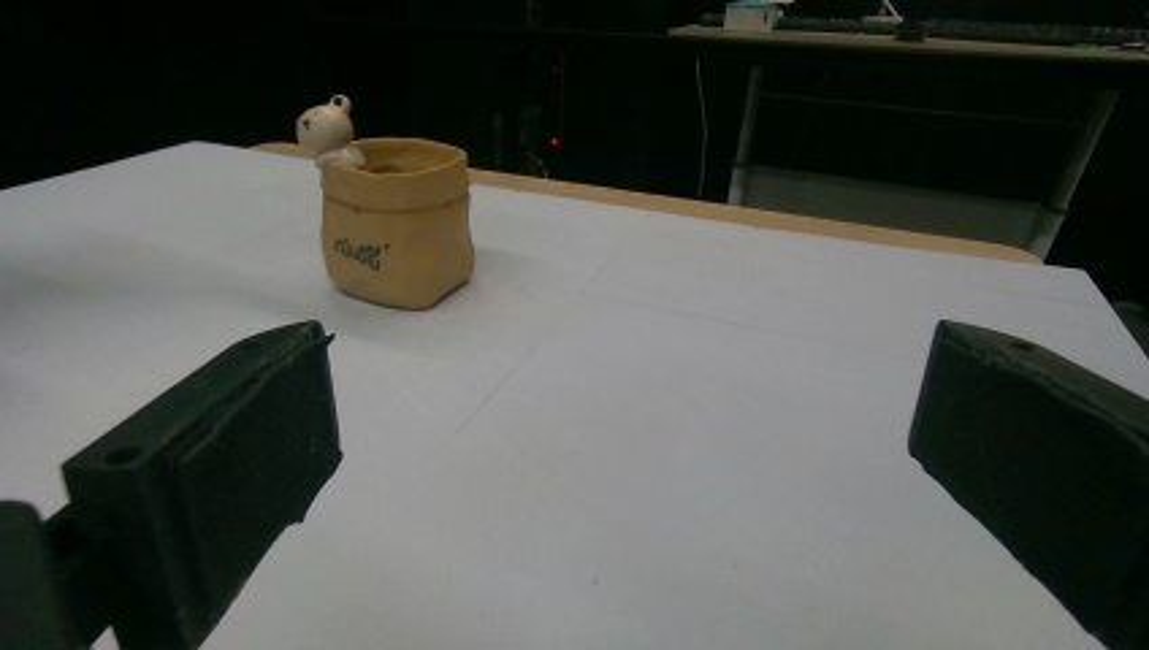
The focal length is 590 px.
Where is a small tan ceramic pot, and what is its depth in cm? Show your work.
Pixel: (397, 223)
Endpoints: (320, 227), (466, 222)
Size in the image = √((466 - 320)² + (227 - 222)²) = 146 px
Actual size ≈ 7.8 cm
Distance from the camera = focal length × actual size / size in the image = 590 × 7.8 / 146 = 31.5 cm
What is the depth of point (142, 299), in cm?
33.2
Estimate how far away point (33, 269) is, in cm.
36.1
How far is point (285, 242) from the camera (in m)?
0.405
